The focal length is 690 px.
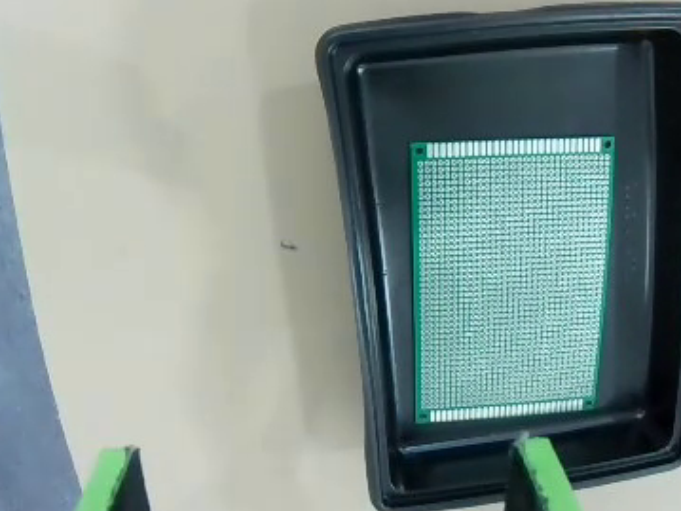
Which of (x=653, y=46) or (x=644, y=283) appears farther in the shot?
(x=644, y=283)

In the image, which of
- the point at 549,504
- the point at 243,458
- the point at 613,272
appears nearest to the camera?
the point at 549,504

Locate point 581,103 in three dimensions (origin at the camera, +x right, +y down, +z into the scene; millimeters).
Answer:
(90, -57, 241)

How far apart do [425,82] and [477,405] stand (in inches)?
5.37

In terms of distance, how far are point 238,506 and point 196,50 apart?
204 mm

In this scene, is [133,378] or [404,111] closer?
[404,111]

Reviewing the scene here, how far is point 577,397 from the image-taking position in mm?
282

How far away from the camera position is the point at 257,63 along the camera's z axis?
0.240m

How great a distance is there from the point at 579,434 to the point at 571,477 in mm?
22

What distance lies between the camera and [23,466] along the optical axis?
1.328 m

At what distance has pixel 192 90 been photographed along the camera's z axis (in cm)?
24.3

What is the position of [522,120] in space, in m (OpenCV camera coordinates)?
(0.068, -0.050, 0.245)

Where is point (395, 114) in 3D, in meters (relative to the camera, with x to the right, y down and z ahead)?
(0.020, -0.051, 0.244)

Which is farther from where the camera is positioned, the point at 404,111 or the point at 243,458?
the point at 243,458

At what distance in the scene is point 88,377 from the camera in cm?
28.3

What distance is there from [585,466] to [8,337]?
1218mm

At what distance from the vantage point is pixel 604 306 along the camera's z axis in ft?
0.882

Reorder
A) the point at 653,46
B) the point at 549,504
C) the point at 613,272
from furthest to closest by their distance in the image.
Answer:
the point at 613,272
the point at 653,46
the point at 549,504

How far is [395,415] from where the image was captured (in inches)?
10.82

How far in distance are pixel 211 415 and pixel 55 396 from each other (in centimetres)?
7.3

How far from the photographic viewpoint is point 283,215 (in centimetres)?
25.9

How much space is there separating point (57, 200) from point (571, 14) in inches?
7.99

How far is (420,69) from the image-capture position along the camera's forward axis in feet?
0.781
